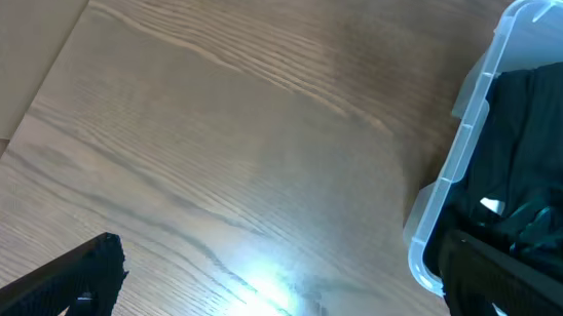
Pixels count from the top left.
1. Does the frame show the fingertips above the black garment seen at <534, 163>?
No.
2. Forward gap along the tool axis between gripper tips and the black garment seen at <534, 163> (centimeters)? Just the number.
18.5
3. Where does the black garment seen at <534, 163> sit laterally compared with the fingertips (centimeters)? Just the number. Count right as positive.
+23.6
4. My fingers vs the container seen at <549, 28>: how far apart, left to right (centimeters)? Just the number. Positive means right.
+26.8
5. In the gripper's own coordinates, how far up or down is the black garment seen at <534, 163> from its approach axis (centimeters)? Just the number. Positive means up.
-8.5
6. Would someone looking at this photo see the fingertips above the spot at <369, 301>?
Yes.
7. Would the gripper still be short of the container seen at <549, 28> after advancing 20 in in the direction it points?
No.
